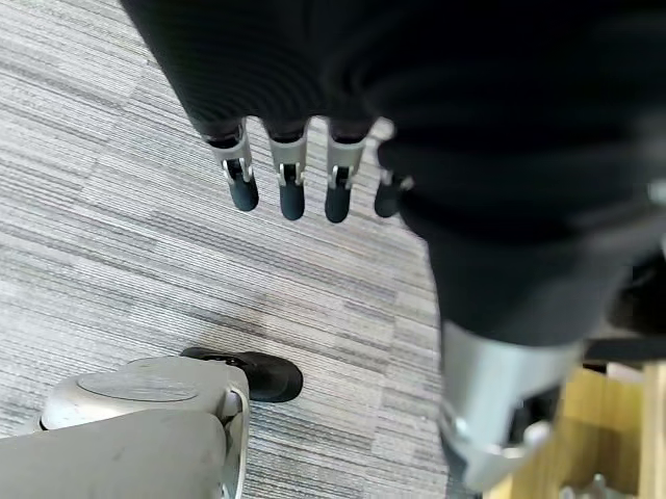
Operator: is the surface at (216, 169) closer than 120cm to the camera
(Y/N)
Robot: Y
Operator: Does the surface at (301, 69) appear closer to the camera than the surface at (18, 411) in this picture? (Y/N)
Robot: Y
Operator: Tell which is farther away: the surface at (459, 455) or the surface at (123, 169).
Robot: It's the surface at (123, 169).
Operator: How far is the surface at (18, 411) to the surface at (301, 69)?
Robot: They're about 54.7cm apart.
